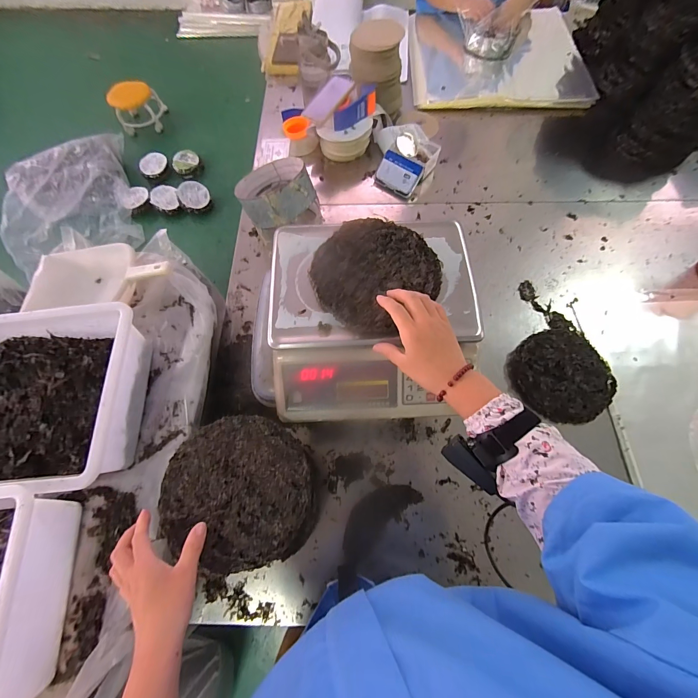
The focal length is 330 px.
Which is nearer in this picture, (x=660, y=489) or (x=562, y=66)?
(x=660, y=489)

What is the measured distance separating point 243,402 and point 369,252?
436 mm

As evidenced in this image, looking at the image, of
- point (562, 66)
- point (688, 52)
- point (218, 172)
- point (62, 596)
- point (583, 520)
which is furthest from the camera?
point (218, 172)

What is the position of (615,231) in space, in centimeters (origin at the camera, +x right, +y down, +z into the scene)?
(77.0, -33.8, 94.3)

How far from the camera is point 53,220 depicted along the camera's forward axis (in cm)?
165.7

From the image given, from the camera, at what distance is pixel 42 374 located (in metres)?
0.558

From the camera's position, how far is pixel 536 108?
3.804ft

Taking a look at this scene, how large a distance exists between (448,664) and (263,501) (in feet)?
1.009

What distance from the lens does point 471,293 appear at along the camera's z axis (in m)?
0.520

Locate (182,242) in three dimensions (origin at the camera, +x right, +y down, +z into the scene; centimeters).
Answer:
(-90.2, -58.0, 177.7)

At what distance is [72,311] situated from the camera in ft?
1.749

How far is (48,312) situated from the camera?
531mm

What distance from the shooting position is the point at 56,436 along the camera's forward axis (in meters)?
0.528

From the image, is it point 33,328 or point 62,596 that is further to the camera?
point 33,328

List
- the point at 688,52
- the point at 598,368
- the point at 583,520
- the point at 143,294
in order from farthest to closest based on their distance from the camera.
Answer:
the point at 688,52 > the point at 598,368 > the point at 143,294 > the point at 583,520

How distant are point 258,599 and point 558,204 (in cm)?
124.1

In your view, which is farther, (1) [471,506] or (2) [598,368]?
(2) [598,368]

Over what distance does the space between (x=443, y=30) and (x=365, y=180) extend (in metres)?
0.981

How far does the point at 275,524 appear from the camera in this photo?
444 millimetres

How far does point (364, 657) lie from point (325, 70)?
1.363m

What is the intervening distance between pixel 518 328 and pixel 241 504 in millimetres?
724

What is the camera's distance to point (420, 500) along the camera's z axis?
0.667 meters

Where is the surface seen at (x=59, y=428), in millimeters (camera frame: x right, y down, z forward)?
(-469, 129, 531)
